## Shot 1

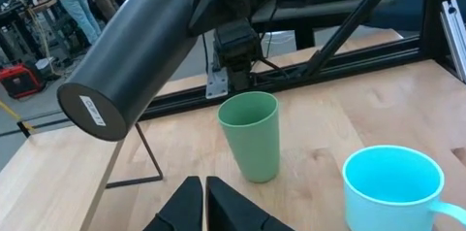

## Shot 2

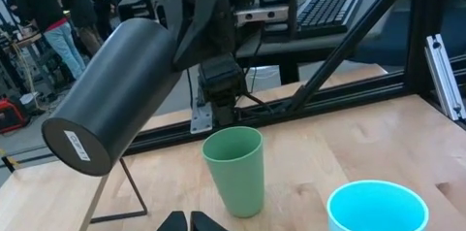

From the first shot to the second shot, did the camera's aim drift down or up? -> up
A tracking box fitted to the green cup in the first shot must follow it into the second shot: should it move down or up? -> down
